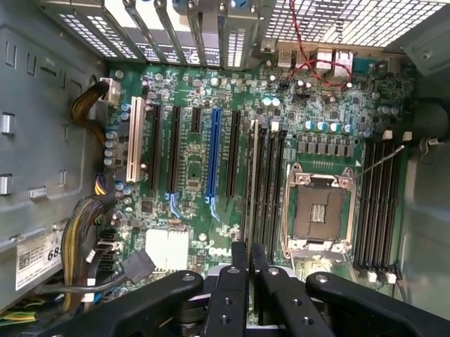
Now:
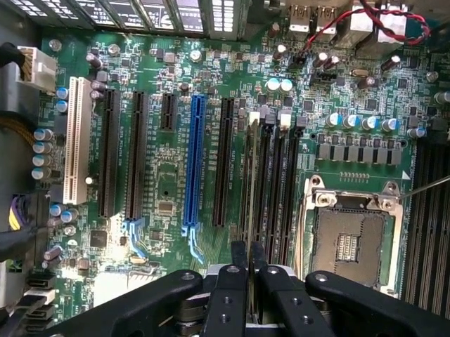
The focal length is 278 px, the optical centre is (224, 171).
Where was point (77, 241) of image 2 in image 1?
[132, 208]
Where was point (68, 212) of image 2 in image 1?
[128, 187]
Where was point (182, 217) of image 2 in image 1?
[205, 191]
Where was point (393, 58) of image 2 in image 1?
[347, 84]
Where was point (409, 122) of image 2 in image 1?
[360, 127]
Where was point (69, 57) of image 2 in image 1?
[128, 82]
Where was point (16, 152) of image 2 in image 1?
[94, 146]
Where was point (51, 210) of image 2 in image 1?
[117, 186]
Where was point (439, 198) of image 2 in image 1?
[380, 179]
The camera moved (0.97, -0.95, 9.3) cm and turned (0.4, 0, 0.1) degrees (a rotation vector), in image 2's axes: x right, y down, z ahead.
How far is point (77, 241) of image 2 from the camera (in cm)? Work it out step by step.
Match in image 1: (132, 208)
Lens distortion: small
Without the rotation = (132, 208) rotated by (-0.4, 0, -0.1) degrees = (132, 210)
Disparity in x = 132 - 77 = 55 px
Pixels from centre = 132 - 224 = -92 px
Depth = (focal length * move right - pixels from centre * move ahead) / disparity = (278 * 0.97 - (-92) * 9.3) / 55 = (269.66 - (-855.6)) / 55 = 1125.26 / 55 = 20.5 cm
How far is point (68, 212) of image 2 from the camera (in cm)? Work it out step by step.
Match in image 1: (128, 187)
Lens distortion: small
Without the rotation = (128, 187) rotated by (-0.4, 0, -0.1) degrees = (128, 189)
Disparity in x = 128 - 68 = 60 px
Pixels from centre = 128 - 224 = -96 px
Depth = (focal length * move right - pixels from centre * move ahead) / disparity = (278 * 0.97 - (-96) * 9.3) / 60 = (269.66 - (-892.8)) / 60 = 1162.46 / 60 = 19.4 cm
